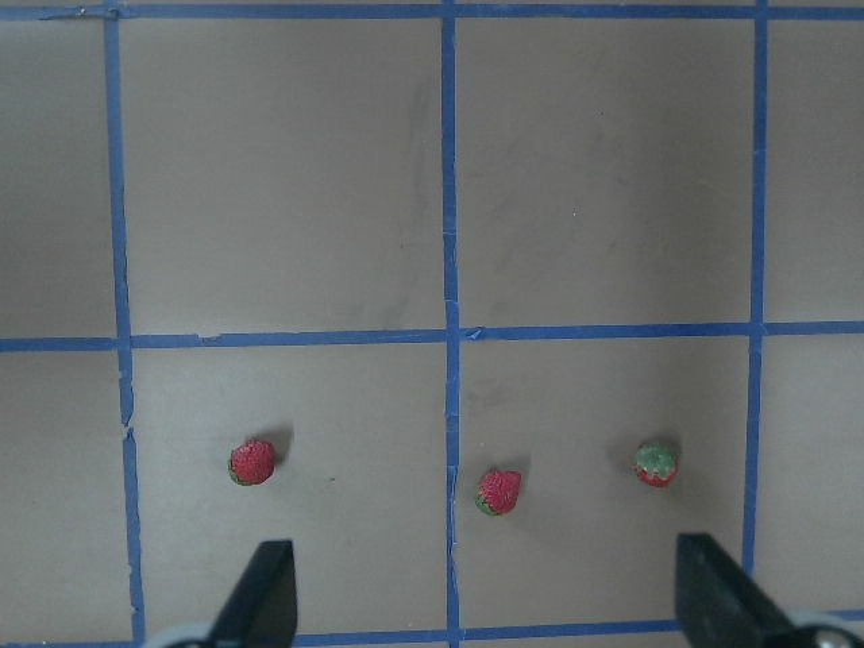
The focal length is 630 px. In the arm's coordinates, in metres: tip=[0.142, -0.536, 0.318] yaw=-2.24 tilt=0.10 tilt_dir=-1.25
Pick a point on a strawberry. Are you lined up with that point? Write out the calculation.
Strawberry: at (253, 459)
Spot straight below the gripper: (431, 395)
Offset right in the image ≈ -0.130 m
Offset up in the image ≈ -0.039 m
Image right, in the arm's axes = (cos(yaw), sin(yaw)) = (cos(-2.24), sin(-2.24)) = (-0.620, -0.784)
Image up, in the arm's axes = (-sin(yaw), cos(yaw)) = (0.784, -0.620)
Move = offset right * image right + offset up * image up = -0.130 * (-0.620, -0.784) + (-0.039) * (0.784, -0.620) = (0.050, 0.126) m
Goal = tip + move = (0.142, -0.536) + (0.050, 0.126) = (0.192, -0.410) m
Distance to move = sqrt(0.050^2 + 0.126^2) = 0.136 m
Lined up (within 0.02 m)? 0.136 >= 0.02, so no
